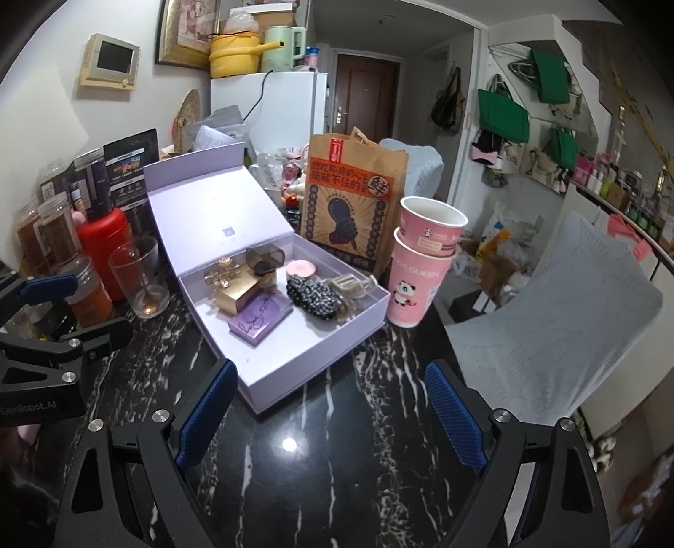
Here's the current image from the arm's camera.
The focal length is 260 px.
farther from camera (the surface at <120, 259> vs the surface at <357, 439>) - The surface at <120, 259>.
farther from camera (the surface at <401, 147> vs the surface at <299, 330>) - The surface at <401, 147>.
farther from camera (the surface at <120, 271> vs the surface at <439, 149>) - The surface at <439, 149>.
